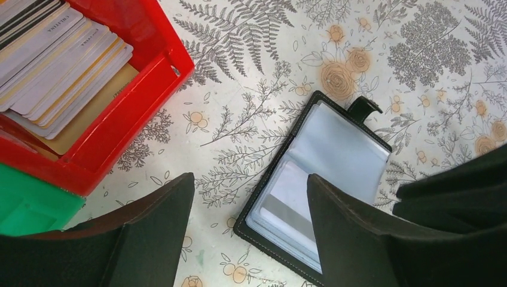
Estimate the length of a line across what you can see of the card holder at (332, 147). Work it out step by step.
Physical span ≈ 17.5 cm
Opposite edges: (275, 259), (370, 101)
Apparent span = sqrt((370 - 275)^2 + (259 - 101)^2) = 184 px
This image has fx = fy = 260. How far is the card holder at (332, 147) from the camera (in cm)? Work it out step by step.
Distance = focal length * physical span / apparent span = 260 * 17.5 / 184 = 24.7 cm
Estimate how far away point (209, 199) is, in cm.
21.3
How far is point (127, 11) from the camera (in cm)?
16.9
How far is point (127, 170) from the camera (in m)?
0.20
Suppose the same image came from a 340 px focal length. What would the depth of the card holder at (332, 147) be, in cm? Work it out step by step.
Distance = focal length * physical span / apparent span = 340 * 17.5 / 184 = 32.3 cm
